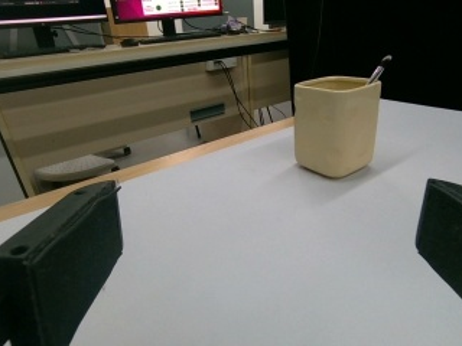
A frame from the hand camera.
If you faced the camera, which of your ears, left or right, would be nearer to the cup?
Left.
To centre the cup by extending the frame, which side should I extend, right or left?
Right.
